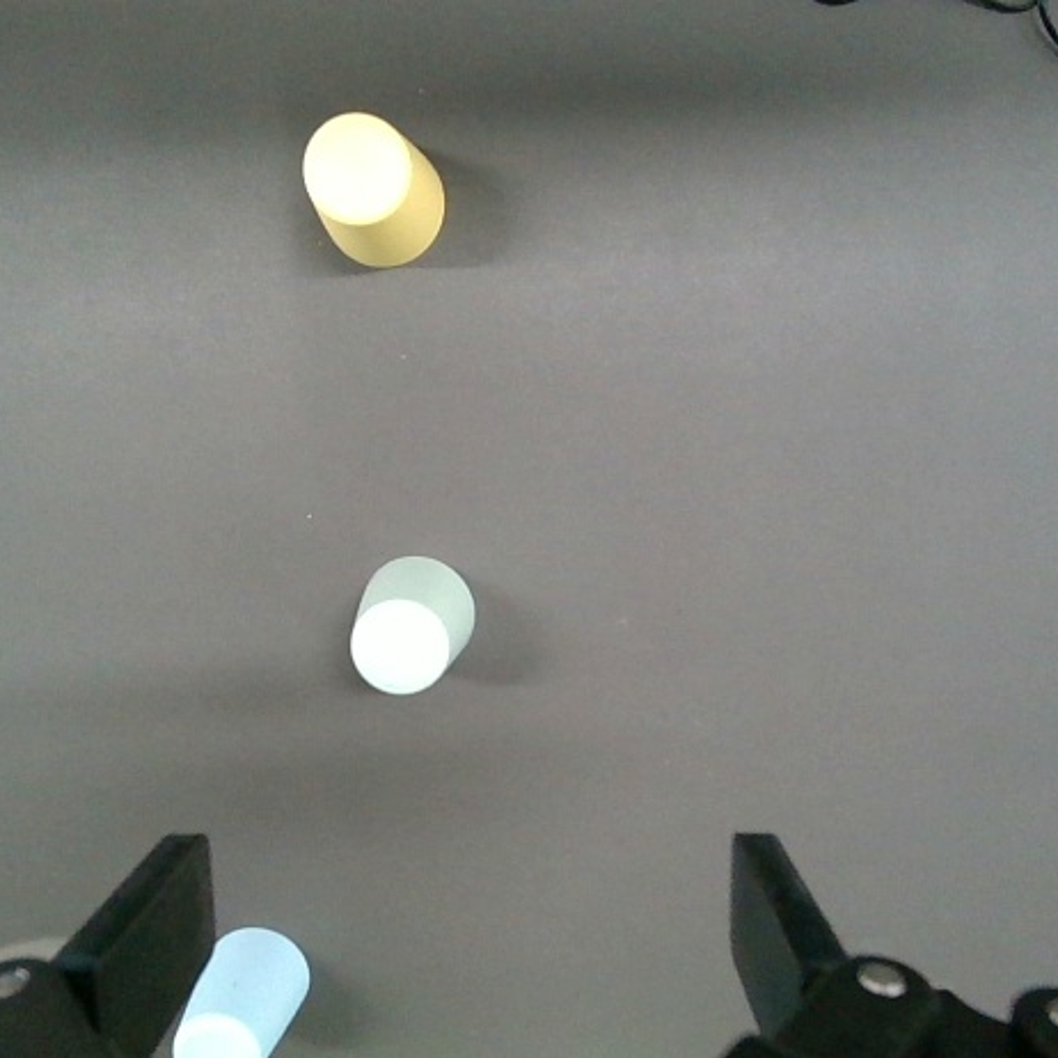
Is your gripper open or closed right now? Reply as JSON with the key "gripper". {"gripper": "open"}
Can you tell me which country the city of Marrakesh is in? Morocco
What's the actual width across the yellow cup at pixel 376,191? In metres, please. approximately 0.065m
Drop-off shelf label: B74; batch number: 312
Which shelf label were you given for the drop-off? Shelf B74
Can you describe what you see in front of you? I see a plain grey surface with a yellow, a pale mint and a light blue cup-like object standing on it, spread out on the left side. My dark gripper fingers reach in from the bottom corners, and a pale object is partly hidden behind the left one. A bit of black cable shows at the top right.
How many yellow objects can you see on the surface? There is one yellow object.
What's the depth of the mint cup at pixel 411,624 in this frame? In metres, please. approximately 0.502m
